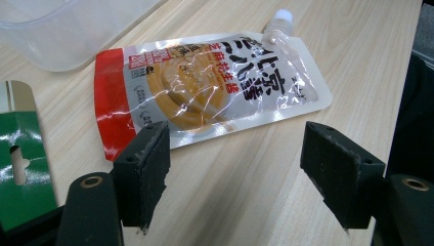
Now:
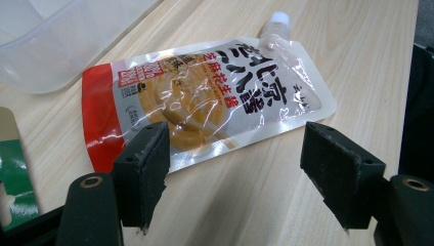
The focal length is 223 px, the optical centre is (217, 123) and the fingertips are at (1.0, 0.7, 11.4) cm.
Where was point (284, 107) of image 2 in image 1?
[281, 96]
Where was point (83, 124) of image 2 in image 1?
[94, 100]
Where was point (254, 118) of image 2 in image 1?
[252, 104]
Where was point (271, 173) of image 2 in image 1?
[266, 157]
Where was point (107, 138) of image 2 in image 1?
[116, 114]
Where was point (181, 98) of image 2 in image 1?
[186, 82]
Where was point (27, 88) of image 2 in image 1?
[45, 66]
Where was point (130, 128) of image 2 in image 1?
[137, 106]
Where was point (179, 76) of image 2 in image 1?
[185, 62]
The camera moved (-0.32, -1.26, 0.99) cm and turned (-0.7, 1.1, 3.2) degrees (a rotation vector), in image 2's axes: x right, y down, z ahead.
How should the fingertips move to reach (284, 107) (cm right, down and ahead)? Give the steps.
Same point in image 1: (281, 96)
Lens distortion: small
With the camera's turn undone = (281, 96) rotated by (0.7, -1.1, -3.2) degrees = (275, 90)
Disparity in y = 90 - 107 = -17 px
Pixels from centre = 90 - 123 = -33 px
Depth = (focal length * move down - pixels from centre * move ahead) / disparity = (223 * (-1.26) - (-33) * 0.99) / (-17) = (-280.98 - (-32.67)) / (-17) = -248.31 / (-17) = 14.6 cm
Right of the camera = (x - centre x) * depth / focal length = (284 - 217) * 14.6 / 223 = 4.4 cm
Down from the camera = (y - centre y) * depth / focal length = (107 - 123) * 14.6 / 223 = -1.0 cm
From the fingertips = (right, down, depth) - fingertips = (4.4, -1.0, 14.6) - (1.0, 0.7, 11.4) = (3.4, -1.7, 3.2) cm
Between the fingers? no
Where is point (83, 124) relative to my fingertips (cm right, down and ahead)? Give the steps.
Same point in image 1: (94, 100)
Lens distortion: small
With the camera's turn undone = (94, 100) rotated by (0.7, -1.1, -3.2) degrees = (87, 104)
Disparity in y = 104 - 124 = -20 px
Pixels from centre = 104 - 123 = -19 px
Depth = (focal length * move down - pixels from centre * move ahead) / disparity = (223 * (-1.26) - (-19) * 0.99) / (-20) = (-280.98 - (-18.81)) / (-20) = -262.17 / (-20) = 13.1 cm
Right of the camera = (x - centre x) * depth / focal length = (83 - 217) * 13.1 / 223 = -7.9 cm
Down from the camera = (y - centre y) * depth / focal length = (124 - 123) * 13.1 / 223 = 0.1 cm
From the fingertips = (right, down, depth) - fingertips = (-7.9, 0.1, 13.1) - (1.0, 0.7, 11.4) = (-8.9, -0.6, 1.7) cm
Between the fingers? no
